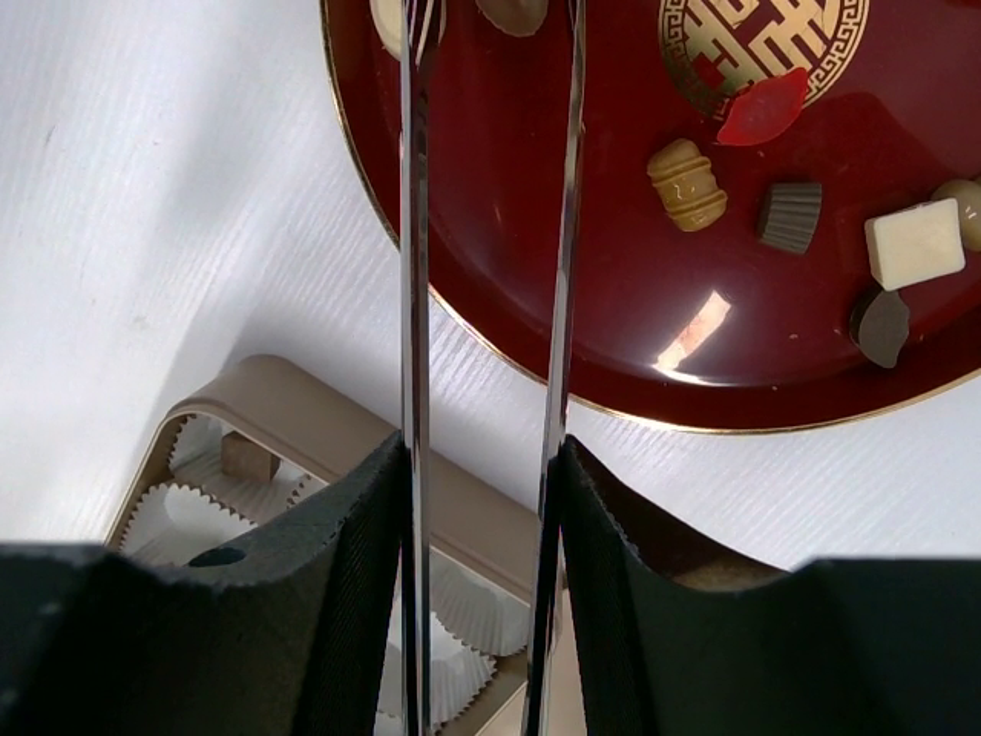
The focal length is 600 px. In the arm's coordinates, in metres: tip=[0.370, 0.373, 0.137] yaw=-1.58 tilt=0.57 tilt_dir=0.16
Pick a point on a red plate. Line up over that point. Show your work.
Red plate: at (710, 330)
Spot straight below the gripper: (510, 340)
Gap right in the image ≈ 0.080 m
Gap up in the image ≈ 0.003 m
Image right, in the arm's axes = (cos(yaw), sin(yaw)) = (cos(-1.58), sin(-1.58)) = (-0.009, -1.000)
Image up, in the arm's axes = (-sin(yaw), cos(yaw)) = (1.000, -0.009)
Move = gap right × image right + gap up × image up = 0.080 × (-0.009, -1.000) + 0.003 × (1.000, -0.009) = (0.002, -0.080) m
Goal = tip + move = (0.370, 0.373) + (0.002, -0.080) = (0.372, 0.293) m
Distance to move = √(0.002² + (-0.080)²) = 0.080 m
Lined up before moving (within 0.02 m)? 0.080 ≥ 0.02, so no
